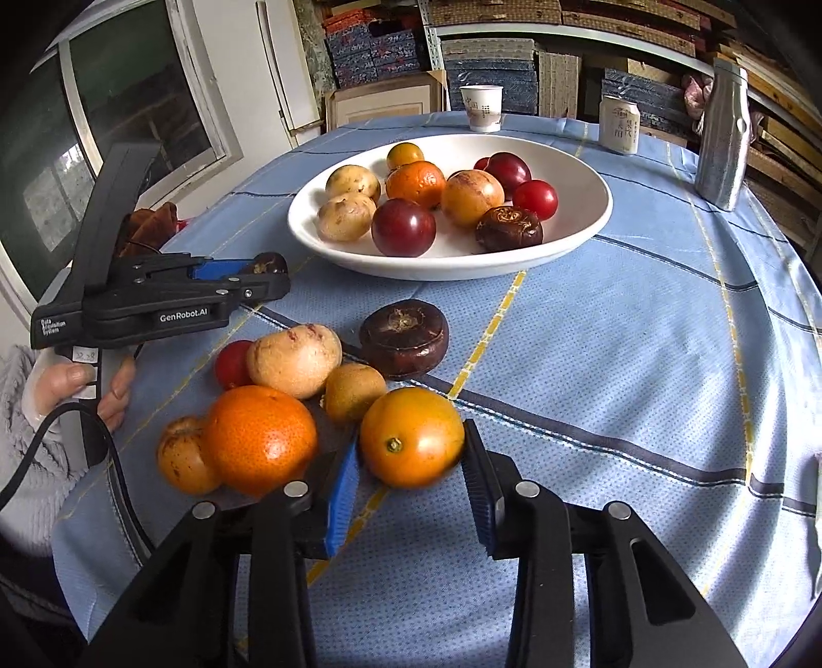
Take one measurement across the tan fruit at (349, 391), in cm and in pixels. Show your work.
Real size: about 2.7 cm
Opposite edges: (328, 414), (372, 368)
Size in pixels = sqrt((372 - 328)^2 + (414 - 368)^2) = 64 px
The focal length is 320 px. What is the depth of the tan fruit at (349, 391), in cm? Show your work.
Distance from the camera = focal length * real size / size in pixels = 320 * 2.7 / 64 = 13.5 cm
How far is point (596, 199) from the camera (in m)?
0.186
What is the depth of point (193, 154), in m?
0.941
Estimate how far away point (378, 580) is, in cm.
9.2
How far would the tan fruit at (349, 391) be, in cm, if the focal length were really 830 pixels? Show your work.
Distance from the camera = focal length * real size / size in pixels = 830 * 2.7 / 64 = 35.0 cm
